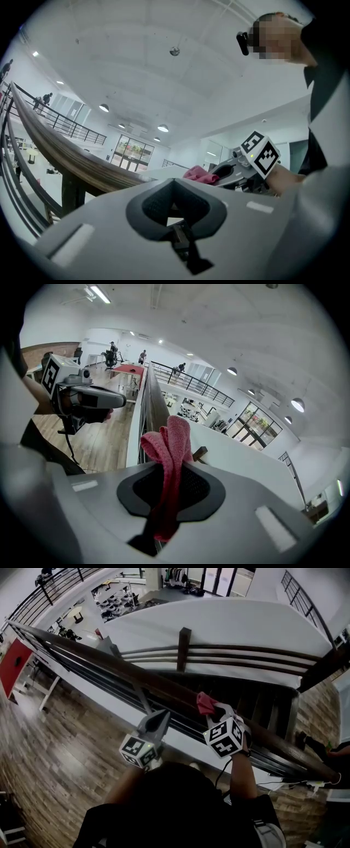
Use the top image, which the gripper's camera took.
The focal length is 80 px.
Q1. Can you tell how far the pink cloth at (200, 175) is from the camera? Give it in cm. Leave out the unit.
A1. 18.0

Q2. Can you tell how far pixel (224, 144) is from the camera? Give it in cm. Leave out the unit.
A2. 309.4

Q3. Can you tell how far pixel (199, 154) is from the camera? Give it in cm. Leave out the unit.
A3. 268.1

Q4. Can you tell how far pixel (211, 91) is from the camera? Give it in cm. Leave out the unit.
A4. 229.1

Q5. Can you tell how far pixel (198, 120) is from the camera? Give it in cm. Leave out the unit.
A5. 293.1

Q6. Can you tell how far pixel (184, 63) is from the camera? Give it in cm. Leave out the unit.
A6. 174.0

